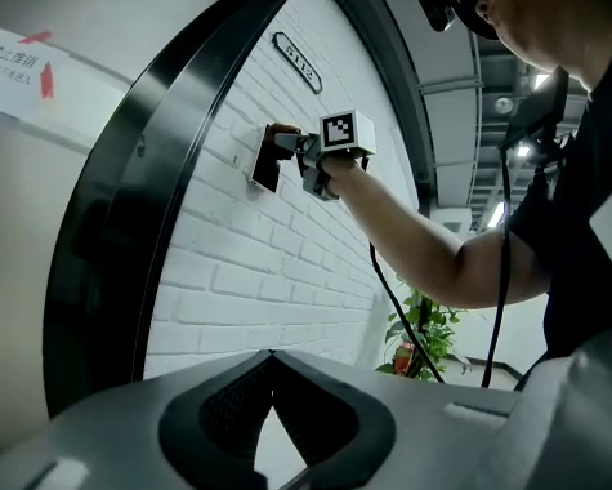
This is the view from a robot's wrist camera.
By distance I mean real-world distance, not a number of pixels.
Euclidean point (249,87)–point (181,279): 0.469 m.
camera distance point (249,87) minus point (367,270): -0.698 m.
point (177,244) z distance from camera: 0.282 m.
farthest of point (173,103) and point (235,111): Point (235,111).
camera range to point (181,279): 0.288 m.
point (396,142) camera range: 1.822 m.
